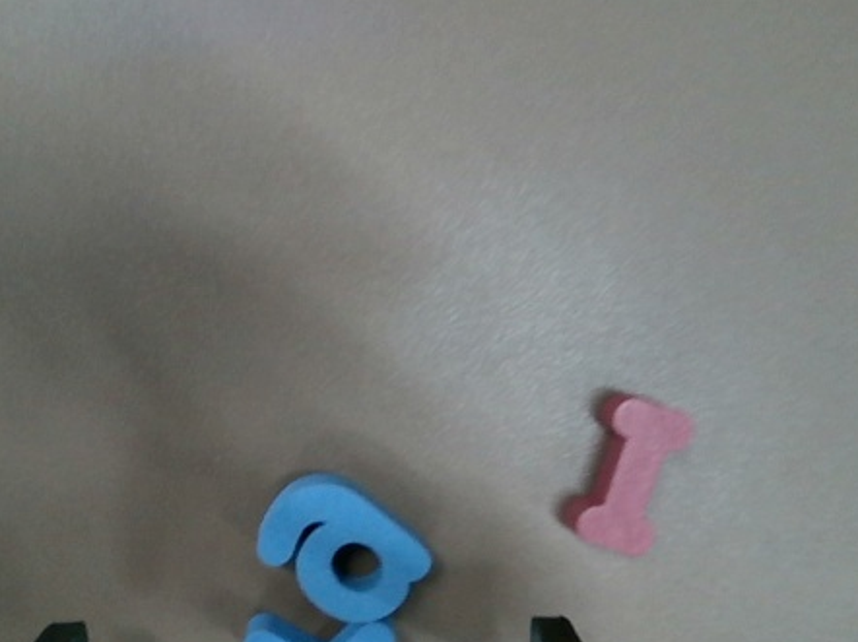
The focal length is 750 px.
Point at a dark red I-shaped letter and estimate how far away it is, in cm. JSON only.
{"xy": [631, 474], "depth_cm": 15.6}
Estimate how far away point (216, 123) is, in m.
0.153
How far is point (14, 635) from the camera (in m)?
0.162
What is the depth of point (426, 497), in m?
0.163
